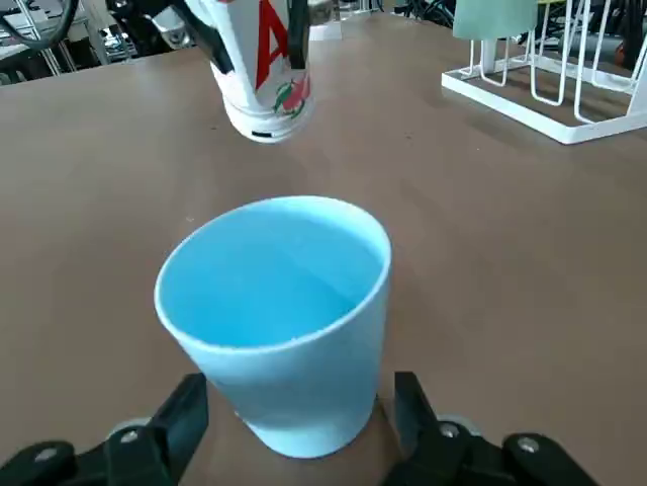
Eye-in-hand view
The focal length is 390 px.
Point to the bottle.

(260, 71)

